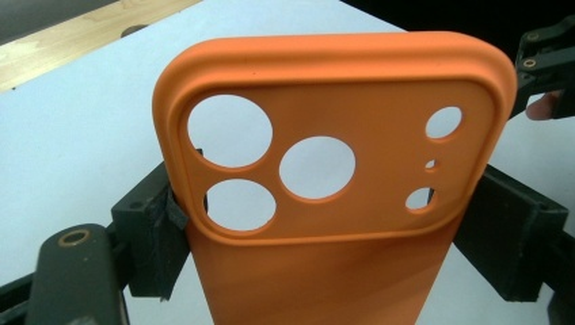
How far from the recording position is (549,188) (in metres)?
0.281

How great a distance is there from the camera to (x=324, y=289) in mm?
88

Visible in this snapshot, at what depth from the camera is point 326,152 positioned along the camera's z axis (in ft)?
0.900

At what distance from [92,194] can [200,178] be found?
0.199 metres

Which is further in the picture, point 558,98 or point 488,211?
point 558,98

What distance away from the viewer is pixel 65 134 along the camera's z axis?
24.7 centimetres

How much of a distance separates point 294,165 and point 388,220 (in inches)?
7.40

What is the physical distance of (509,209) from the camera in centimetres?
6.5

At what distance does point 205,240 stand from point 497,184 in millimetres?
73

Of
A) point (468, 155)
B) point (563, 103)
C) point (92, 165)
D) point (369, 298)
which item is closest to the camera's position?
point (468, 155)

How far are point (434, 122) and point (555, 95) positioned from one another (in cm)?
15.5

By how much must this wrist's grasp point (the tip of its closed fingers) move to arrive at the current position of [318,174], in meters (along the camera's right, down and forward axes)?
(0.017, 0.004, 0.146)

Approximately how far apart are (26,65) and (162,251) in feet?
1.220

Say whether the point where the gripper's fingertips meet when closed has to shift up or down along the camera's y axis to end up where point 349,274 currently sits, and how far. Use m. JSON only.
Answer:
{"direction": "down", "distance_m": 0.026}

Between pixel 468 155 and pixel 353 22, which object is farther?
pixel 353 22

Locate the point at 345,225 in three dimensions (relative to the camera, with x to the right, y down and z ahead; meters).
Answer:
(0.015, 0.016, 0.075)

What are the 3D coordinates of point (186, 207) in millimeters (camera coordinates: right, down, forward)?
(-25, 12, 74)

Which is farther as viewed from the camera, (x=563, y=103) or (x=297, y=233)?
(x=563, y=103)

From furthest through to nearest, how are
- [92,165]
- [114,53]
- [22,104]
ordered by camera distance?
[114,53], [22,104], [92,165]

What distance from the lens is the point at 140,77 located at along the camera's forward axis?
11.70 inches

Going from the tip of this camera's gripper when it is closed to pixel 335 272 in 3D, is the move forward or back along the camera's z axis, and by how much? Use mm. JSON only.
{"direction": "back", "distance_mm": 29}

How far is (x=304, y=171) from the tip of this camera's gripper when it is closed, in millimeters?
146

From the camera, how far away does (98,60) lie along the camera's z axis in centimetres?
30.5

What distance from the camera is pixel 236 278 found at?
0.086m

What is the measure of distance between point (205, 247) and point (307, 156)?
196 mm

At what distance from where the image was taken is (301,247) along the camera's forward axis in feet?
0.259

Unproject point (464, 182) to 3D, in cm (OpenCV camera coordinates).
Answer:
(4.3, 0.5, 7.0)
